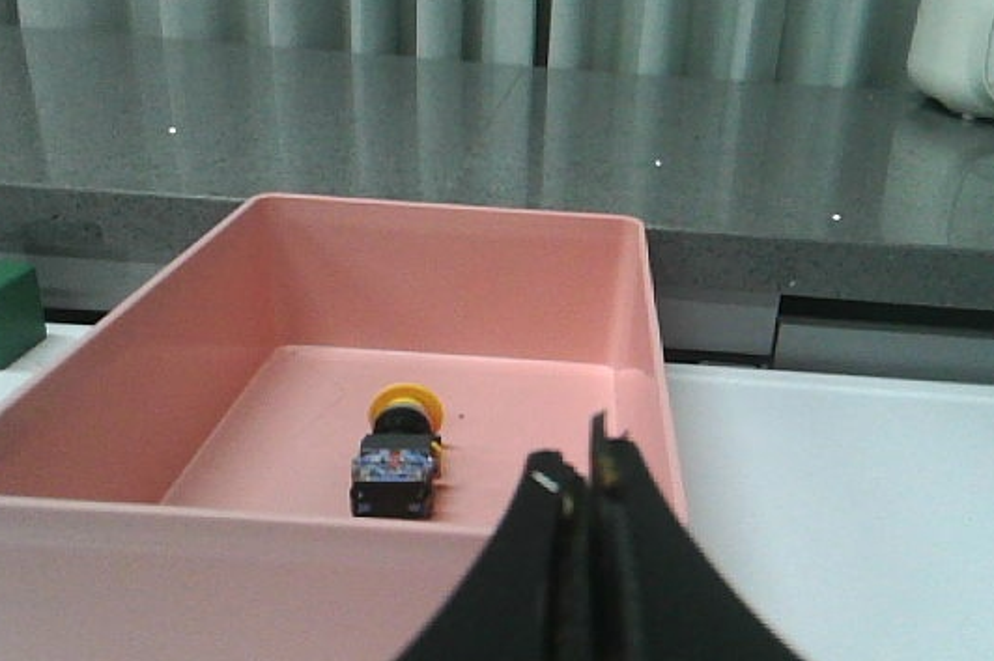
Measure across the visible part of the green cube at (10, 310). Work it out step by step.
Physical size ≈ 6.2 cm
Edge pixels: (10, 262), (10, 363)
Apparent size = 363 − 262 = 101 px
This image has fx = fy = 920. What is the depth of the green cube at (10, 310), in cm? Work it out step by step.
Depth = focal length × physical size / apparent size = 920 × 6.2 / 101 = 56.5 cm
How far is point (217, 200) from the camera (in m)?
0.58
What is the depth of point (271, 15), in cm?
115.7
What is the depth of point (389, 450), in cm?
43.6
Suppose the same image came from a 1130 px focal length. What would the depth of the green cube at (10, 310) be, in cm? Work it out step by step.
Depth = focal length × physical size / apparent size = 1130 × 6.2 / 101 = 69.4 cm
